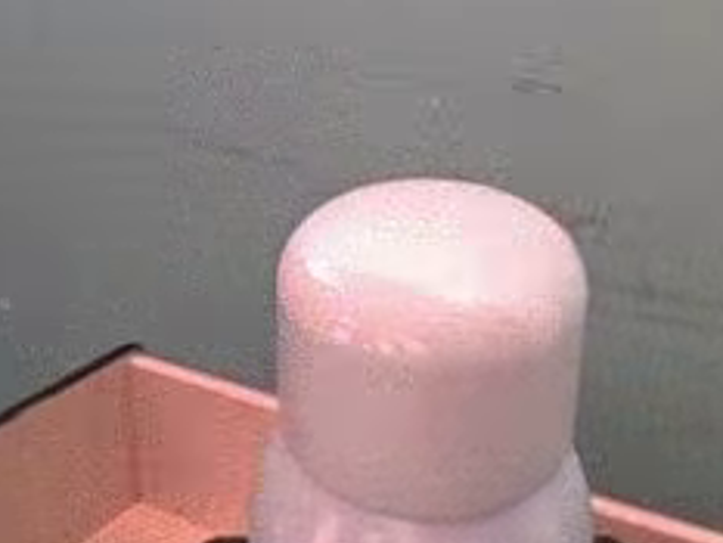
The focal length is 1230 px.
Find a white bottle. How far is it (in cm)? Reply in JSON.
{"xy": [420, 507], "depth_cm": 12.8}
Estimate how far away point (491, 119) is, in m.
0.385
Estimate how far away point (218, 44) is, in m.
0.445
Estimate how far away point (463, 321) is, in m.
0.121
